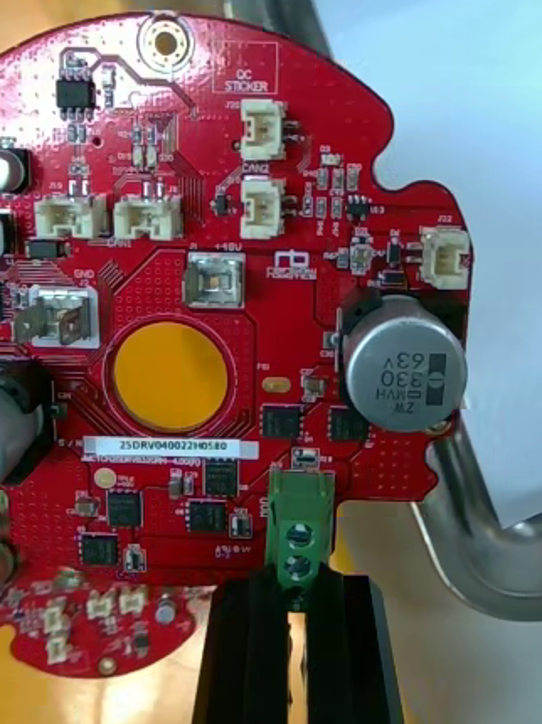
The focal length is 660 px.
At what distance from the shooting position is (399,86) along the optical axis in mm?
207

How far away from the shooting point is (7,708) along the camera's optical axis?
0.895 ft

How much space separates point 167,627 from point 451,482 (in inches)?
4.49

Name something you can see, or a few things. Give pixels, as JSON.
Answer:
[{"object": "round red circuit board", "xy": [197, 317]}]

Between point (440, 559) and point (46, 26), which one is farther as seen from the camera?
point (440, 559)

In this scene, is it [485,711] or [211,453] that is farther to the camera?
[485,711]

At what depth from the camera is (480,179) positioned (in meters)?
0.216

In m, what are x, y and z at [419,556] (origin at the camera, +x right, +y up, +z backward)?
(0.057, -0.074, -0.261)

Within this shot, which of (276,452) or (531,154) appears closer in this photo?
(276,452)

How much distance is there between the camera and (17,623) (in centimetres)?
24.8

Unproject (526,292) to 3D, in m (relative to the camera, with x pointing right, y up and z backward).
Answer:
(0.090, 0.025, -0.228)

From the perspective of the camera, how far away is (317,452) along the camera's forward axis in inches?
4.47

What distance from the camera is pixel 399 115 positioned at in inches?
8.24

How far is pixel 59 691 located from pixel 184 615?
6.5 centimetres

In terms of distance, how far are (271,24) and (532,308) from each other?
131 mm

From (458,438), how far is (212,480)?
0.150 m

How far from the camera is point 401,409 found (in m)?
0.097

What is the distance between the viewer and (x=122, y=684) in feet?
0.889
